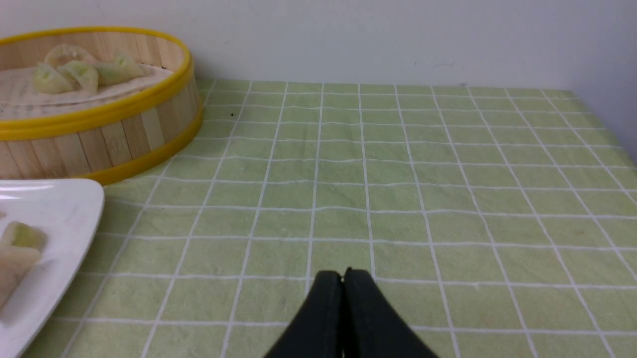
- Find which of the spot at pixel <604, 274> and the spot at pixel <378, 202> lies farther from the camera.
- the spot at pixel <378, 202>
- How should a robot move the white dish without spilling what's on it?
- It should grip the rim firmly, keep the dish level and move it slowly.
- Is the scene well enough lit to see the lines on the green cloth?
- Yes, the light is soft and fairly even, and the pale lines on the cloth show clearly.
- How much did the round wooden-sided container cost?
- The photo can't show what the container cost, so I can't tell.
